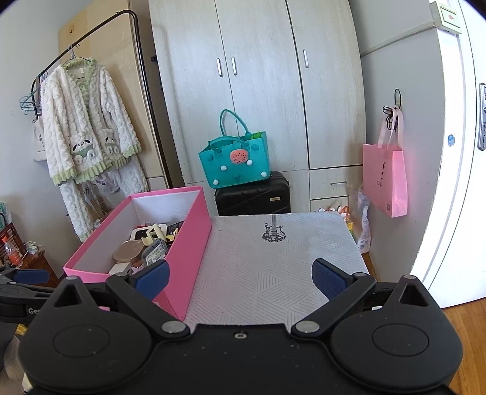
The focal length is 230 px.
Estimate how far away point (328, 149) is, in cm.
114.4
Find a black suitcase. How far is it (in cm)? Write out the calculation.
Pixel: (267, 196)
Edges: (214, 195), (289, 191)
Apparent size = √((289 - 214)² + (195 - 191)²) = 75 px
True size ≈ 35.8 cm
Depth = focal length · true size / apparent size = 230 · 35.8 / 75 = 109.8 cm
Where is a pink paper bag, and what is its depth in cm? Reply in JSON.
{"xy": [383, 163], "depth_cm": 80.5}
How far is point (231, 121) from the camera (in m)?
1.111
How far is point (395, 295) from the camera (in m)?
0.065
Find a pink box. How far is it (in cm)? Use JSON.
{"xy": [169, 206], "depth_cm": 54.6}
